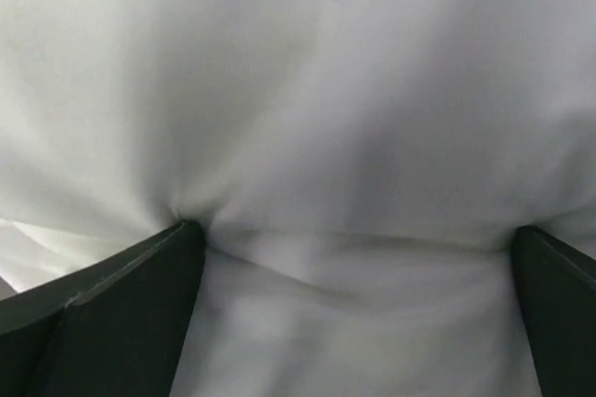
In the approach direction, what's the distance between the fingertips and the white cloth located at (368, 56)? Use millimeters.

approx. 25mm

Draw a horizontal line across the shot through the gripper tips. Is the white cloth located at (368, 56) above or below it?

above

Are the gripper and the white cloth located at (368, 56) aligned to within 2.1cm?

no

